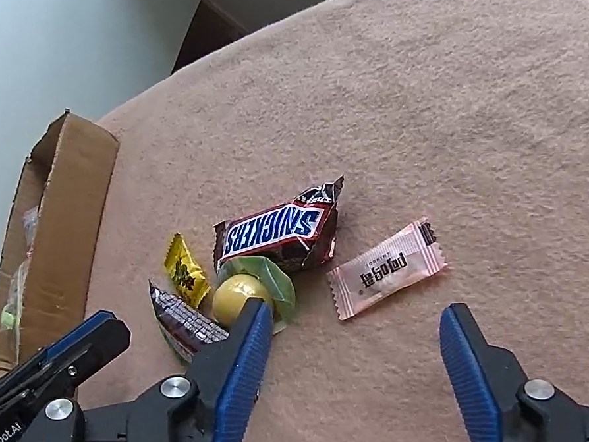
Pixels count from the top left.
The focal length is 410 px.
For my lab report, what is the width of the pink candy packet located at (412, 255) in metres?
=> 0.019
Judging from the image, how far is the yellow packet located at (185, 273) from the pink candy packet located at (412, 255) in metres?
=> 0.129
